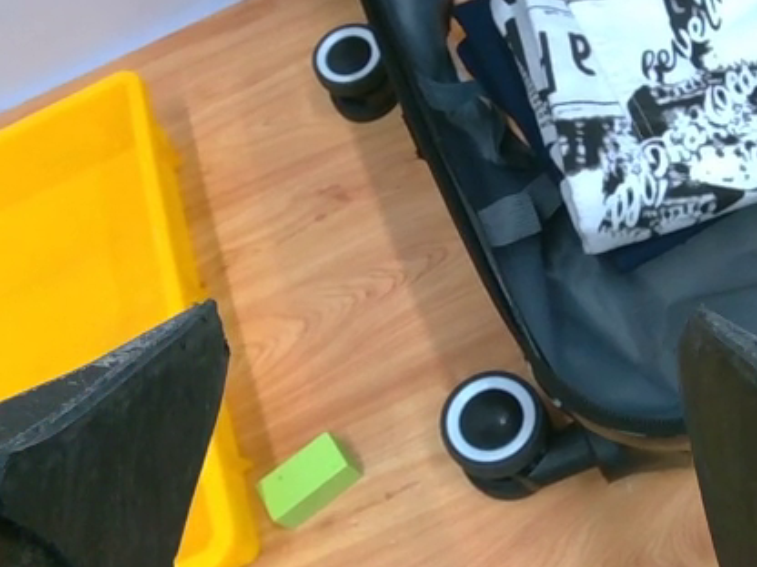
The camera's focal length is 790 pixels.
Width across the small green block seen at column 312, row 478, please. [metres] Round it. 0.03 m or so.
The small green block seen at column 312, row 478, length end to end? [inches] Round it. 2 in.
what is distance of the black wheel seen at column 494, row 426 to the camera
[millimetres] The camera is 389 mm from the black wheel seen at column 494, row 426.
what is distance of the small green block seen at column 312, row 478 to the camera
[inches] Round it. About 17 in from the camera.
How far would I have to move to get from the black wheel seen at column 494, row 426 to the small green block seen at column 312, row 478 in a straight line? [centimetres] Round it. Best guess: 11 cm.
